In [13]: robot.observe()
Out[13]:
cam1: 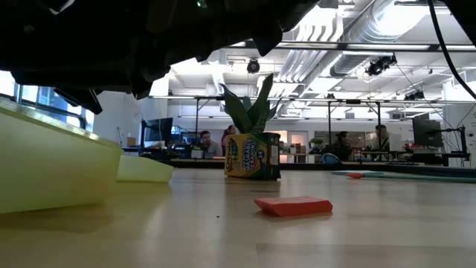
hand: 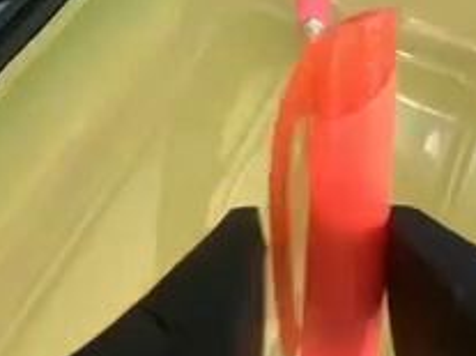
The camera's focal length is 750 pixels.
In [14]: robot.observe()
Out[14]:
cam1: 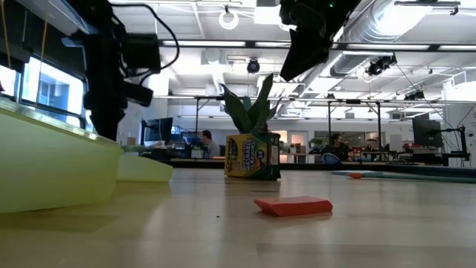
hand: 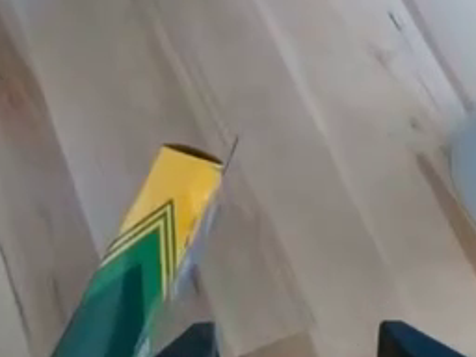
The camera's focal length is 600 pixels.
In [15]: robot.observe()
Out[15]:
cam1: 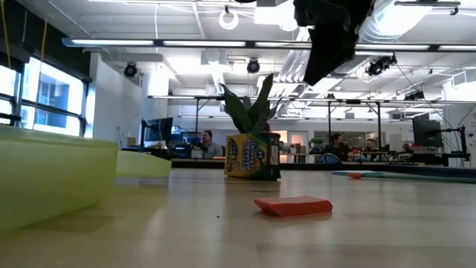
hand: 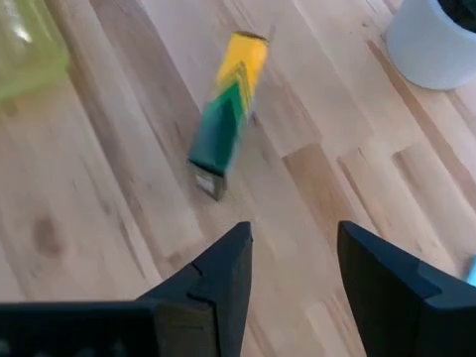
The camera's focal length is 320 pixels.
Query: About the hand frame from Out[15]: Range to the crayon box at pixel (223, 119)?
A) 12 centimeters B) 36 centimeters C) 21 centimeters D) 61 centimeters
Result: C
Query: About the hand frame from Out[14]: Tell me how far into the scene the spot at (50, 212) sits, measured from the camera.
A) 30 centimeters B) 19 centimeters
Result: A
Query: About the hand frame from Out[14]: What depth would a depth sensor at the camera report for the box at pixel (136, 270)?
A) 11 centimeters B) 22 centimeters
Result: B
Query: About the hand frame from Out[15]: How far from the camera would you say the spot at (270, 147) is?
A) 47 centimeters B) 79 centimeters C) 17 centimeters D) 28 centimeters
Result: D
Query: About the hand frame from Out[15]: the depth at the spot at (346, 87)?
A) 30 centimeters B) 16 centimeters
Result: A
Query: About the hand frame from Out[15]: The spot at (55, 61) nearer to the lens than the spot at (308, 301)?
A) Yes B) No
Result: B
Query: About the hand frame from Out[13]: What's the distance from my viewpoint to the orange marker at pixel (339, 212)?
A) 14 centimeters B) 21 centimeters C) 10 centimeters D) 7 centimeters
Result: C
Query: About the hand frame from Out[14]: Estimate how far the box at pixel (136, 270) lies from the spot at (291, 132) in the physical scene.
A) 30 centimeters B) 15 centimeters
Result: B
